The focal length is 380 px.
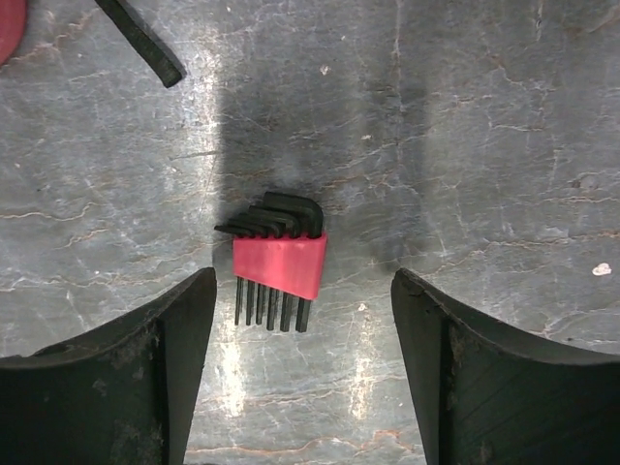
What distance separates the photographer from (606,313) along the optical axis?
0.163m

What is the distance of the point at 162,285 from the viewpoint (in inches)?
6.38

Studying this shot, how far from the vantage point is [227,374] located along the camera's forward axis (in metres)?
0.186

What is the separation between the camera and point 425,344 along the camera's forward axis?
0.111m

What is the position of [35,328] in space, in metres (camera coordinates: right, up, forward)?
(-0.128, -0.044, 0.176)

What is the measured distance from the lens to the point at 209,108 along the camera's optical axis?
0.419 feet

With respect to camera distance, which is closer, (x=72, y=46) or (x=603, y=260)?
(x=72, y=46)

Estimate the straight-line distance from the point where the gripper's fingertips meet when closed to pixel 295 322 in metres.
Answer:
0.030

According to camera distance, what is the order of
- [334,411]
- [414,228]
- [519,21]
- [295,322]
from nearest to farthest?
1. [519,21]
2. [414,228]
3. [295,322]
4. [334,411]

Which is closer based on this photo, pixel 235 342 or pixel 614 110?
pixel 614 110

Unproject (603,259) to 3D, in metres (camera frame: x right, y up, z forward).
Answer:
(0.118, -0.010, 0.151)

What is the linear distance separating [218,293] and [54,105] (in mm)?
91

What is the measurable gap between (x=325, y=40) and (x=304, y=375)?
0.480ft

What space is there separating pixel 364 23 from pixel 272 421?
19.0 cm

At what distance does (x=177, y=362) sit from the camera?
0.107 meters

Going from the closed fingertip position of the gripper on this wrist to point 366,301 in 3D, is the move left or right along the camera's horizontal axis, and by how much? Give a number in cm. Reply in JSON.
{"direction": "right", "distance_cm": 2.7}

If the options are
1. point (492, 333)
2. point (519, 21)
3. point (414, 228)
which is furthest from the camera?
point (414, 228)

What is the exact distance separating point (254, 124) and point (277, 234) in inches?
1.60

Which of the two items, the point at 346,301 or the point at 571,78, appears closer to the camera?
the point at 571,78

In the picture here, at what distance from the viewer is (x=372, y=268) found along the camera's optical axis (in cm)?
15.5

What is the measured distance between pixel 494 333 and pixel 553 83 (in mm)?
88

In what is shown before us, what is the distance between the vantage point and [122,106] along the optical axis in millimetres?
128

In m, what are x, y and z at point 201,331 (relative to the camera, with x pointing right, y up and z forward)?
(-0.037, -0.034, 0.130)

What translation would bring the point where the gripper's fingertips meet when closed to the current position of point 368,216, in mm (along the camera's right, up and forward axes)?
(25, 24, -5)

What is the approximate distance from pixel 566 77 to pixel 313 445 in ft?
0.679

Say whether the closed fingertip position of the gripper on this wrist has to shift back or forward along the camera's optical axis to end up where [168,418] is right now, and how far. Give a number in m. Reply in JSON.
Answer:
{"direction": "back", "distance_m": 0.050}

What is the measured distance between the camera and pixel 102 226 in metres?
0.150
